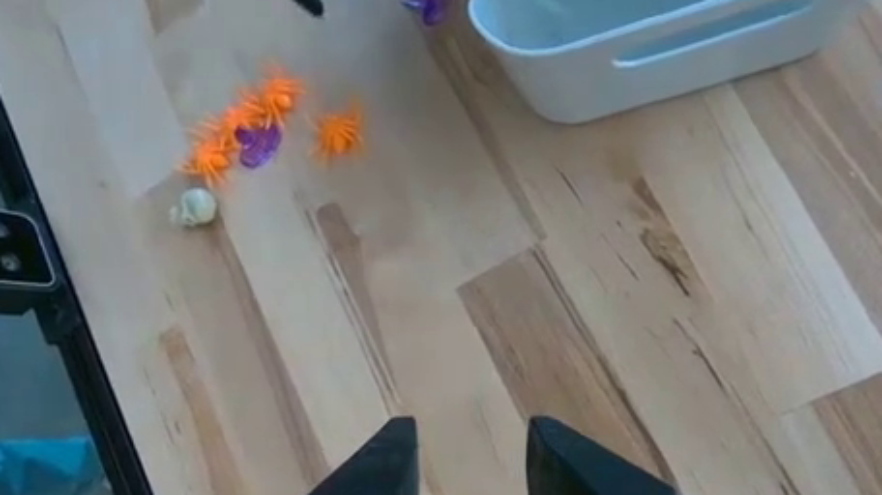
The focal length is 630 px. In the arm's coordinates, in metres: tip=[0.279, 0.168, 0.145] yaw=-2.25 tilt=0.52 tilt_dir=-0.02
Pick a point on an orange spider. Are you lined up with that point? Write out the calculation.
Orange spider: pixel (339, 124)
Where the gripper would land: (576, 397)
Gap right in the picture ~ -0.103 m
Gap up in the picture ~ 0.123 m
Picture right, in the arm's axes = (cos(yaw), sin(yaw)) = (cos(-2.25), sin(-2.25)) = (-0.628, -0.778)
Picture up, in the arm's axes = (-sin(yaw), cos(yaw)) = (0.778, -0.628)
Move = gap right * picture right + gap up * picture up = -0.103 * (-0.628, -0.778) + 0.123 * (0.778, -0.628) = (0.160, 0.003) m
New position = tip + move = (0.279, 0.168) + (0.160, 0.003) = (0.439, 0.171) m
Length of the move = sqrt(0.160**2 + 0.003**2) = 0.160 m
Lined up (within 0.02 m)? 0.160 >= 0.02, so no
